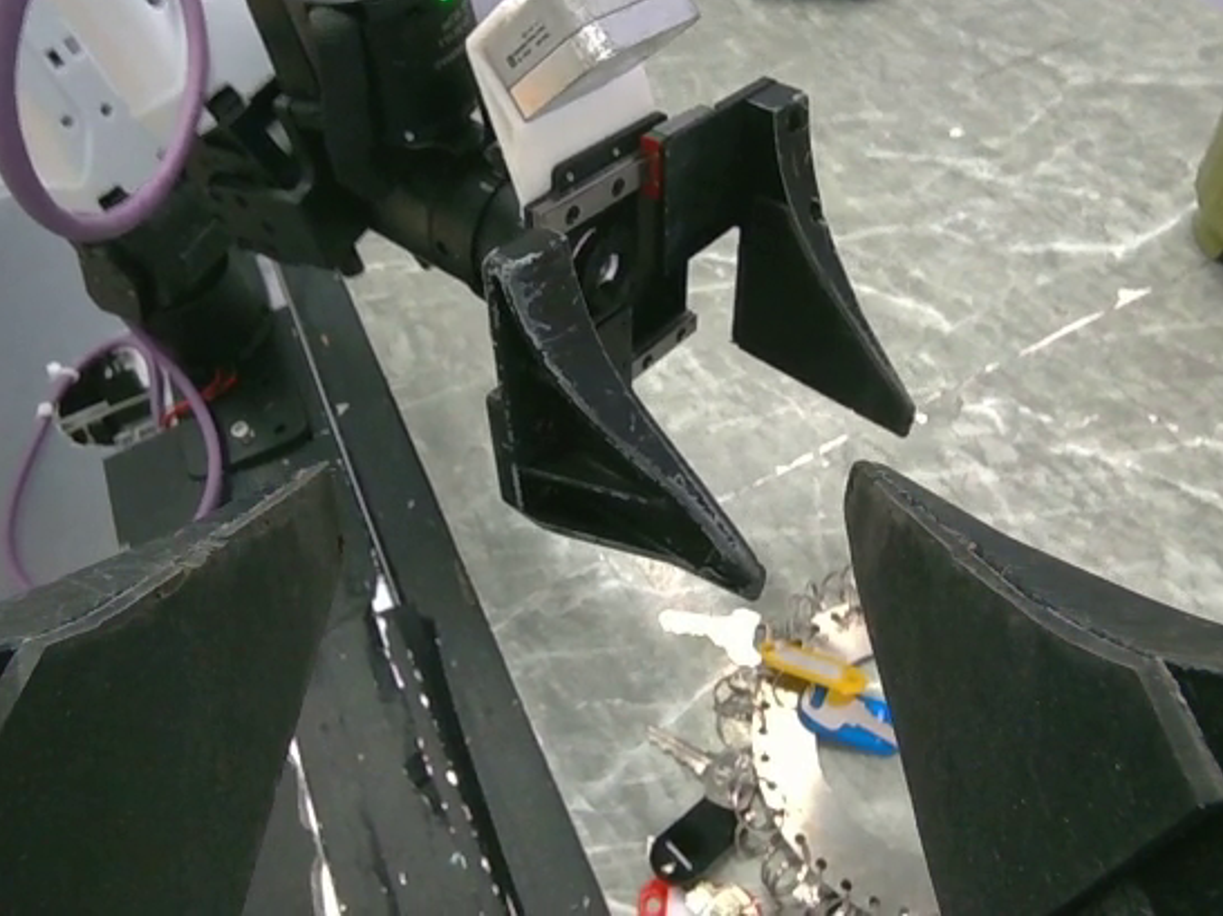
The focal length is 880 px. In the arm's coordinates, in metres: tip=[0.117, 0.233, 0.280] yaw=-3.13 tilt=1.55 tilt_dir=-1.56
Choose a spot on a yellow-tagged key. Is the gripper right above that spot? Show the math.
Yellow-tagged key: pixel (787, 657)
Spot straight below the gripper: (681, 830)
Offset right in the image: about 0.050 m
Offset up in the image: about 0.070 m
Image right, in the arm's axes = (cos(yaw), sin(yaw)) = (cos(-3.13), sin(-3.13)) = (-1.000, -0.012)
Image up, in the arm's axes = (-sin(yaw), cos(yaw)) = (0.012, -1.000)
Move = offset right * image right + offset up * image up = 0.050 * (-1.000, -0.012) + 0.070 * (0.012, -1.000) = (-0.049, -0.071) m
Goal = tip + move = (0.117, 0.233) + (-0.049, -0.071) = (0.068, 0.162) m
Length of the move = sqrt((-0.049)^2 + (-0.071)^2) = 0.086 m
Lined up (within 0.02 m)? 0.086 >= 0.02, so no
